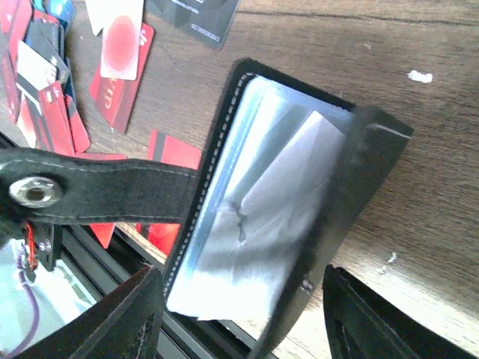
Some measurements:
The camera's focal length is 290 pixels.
<question>Would it be false to say the dark card located at <205, 19> is to the right of the metal snap stud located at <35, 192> from the camera's view?</question>
<answer>No.</answer>
<question>Would the red credit card located at <114, 95> need a longer hook than the metal snap stud to pull it in to the camera?</question>
<answer>Yes.</answer>
<question>Shove the dark card located at <205, 19> toward the red credit card located at <114, 95>: does it go left or right in this picture?</question>
<answer>Left.</answer>
<question>Suppose someone pokes the metal snap stud so it slides right in the picture; does it go toward the centre or away from the centre of the frame?</question>
<answer>Toward the centre.</answer>
<question>In a nearest-first ordering of the metal snap stud and the red credit card located at <114, 95> by distance from the camera, would placing the red credit card located at <114, 95> first be correct or wrong?</question>
<answer>Wrong.</answer>
